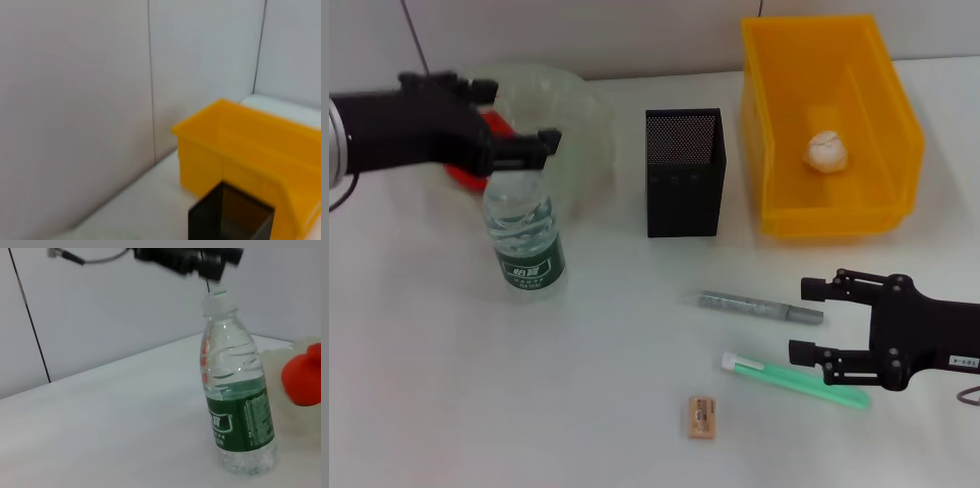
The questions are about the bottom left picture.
- Is the bottle at (237, 399) more than 0.089 metres in width?
- no
- the depth at the bottle at (237, 399)?
- It's 0.396 metres away.
- Need the bottle at (237, 399)'s length.
- It's about 0.178 metres long.
